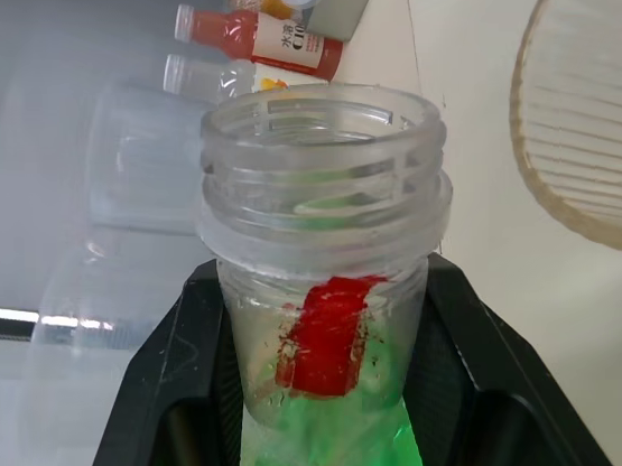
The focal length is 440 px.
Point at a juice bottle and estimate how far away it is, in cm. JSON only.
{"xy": [322, 276], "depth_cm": 5.9}
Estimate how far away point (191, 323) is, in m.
0.067
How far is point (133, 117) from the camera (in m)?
0.459
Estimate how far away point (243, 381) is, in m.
0.072
